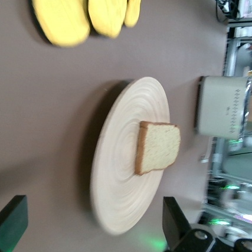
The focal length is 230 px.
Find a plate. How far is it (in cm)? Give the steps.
Position in the image: (123, 165)
Endpoints: (116, 234), (142, 77)
Size in the image = √((142 - 116)² + (234 - 77)²) = 159 px
Actual size ≈ 29.1 cm
Depth = focal length × actual size / size in the image = 230 × 29.1 / 159 = 42.1 cm
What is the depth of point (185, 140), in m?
0.87
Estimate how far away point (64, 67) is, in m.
0.29
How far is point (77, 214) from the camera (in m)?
0.36
